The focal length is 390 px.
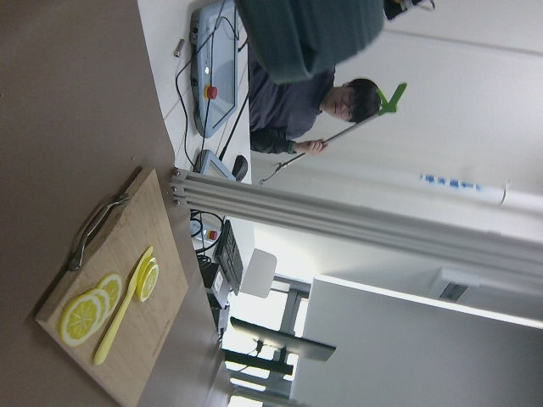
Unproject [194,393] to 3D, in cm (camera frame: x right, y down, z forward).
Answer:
(-20.4, 49.6, 104.3)

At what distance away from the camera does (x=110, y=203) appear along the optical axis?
1.577 ft

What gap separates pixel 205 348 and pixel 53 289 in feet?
2.394

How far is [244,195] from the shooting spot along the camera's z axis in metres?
0.614

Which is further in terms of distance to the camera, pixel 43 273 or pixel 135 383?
pixel 135 383

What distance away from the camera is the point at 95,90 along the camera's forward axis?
42.0 centimetres

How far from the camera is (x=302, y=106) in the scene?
5.936ft

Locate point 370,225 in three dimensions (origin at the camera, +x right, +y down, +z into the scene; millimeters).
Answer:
(146, 30, 587)

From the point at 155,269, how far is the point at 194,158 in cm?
45.6

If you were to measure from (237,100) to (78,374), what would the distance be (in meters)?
0.813

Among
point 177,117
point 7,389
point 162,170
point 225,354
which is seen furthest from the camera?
point 225,354

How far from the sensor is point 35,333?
0.404m

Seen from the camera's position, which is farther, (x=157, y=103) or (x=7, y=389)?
(x=157, y=103)

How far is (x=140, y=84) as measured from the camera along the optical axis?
1.636ft

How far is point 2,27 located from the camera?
298mm

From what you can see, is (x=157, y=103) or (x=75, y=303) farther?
(x=157, y=103)

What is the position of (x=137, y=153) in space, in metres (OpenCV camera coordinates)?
(-0.180, -0.070, 0.530)

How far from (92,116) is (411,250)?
46.2cm

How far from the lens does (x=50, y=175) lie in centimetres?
38.2

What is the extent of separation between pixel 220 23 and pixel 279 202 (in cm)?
52.1

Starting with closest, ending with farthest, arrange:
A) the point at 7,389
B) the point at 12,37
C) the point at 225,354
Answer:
the point at 12,37 < the point at 7,389 < the point at 225,354

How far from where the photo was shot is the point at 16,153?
337mm

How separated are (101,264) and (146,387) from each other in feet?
1.195
